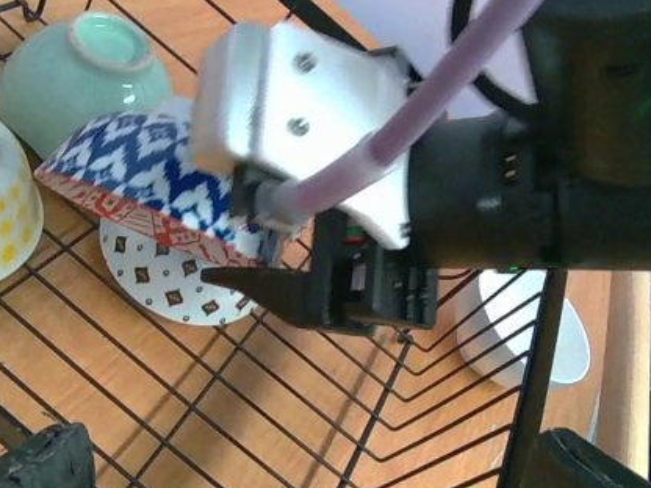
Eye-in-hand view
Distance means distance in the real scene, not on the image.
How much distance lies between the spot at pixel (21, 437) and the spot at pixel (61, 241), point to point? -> 22.4 cm.
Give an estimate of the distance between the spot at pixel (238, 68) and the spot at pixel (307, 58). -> 2.2 cm.
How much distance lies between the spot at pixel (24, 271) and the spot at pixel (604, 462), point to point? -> 34.1 cm.
